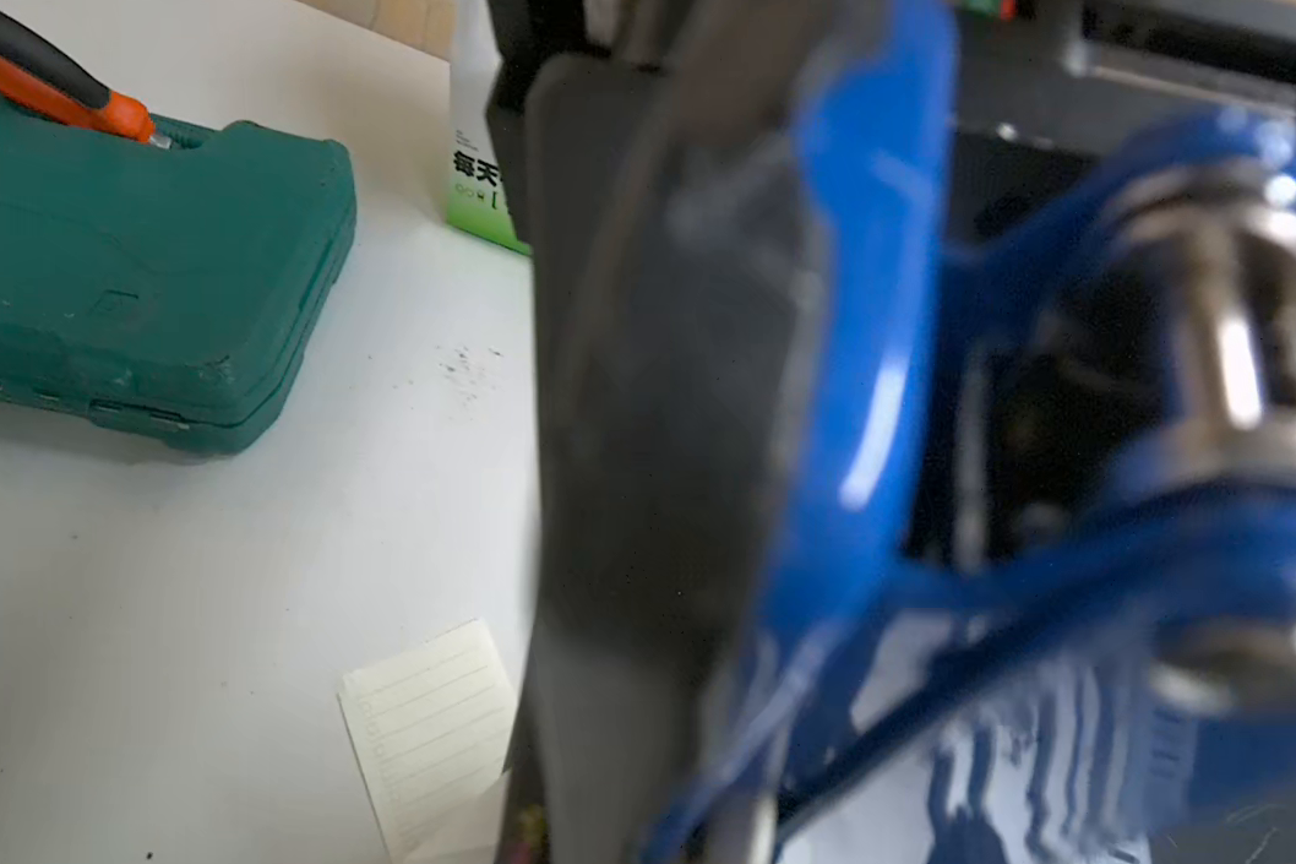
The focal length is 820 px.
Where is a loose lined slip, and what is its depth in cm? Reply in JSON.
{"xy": [425, 732], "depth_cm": 36.6}
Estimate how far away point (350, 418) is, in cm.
44.5
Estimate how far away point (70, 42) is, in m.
0.55
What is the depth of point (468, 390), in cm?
47.8
